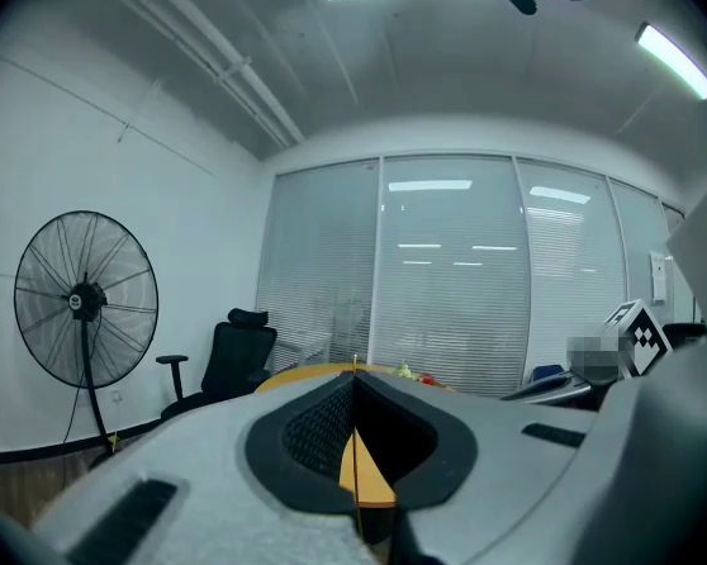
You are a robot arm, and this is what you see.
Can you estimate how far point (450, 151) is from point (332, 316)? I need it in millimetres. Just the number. 1573
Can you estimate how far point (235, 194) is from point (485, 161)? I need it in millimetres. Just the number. 2182
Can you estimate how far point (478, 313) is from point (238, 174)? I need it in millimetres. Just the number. 2338
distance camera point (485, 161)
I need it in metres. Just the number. 1.160
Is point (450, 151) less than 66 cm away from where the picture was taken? no
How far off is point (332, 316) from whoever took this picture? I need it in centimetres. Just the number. 141.3
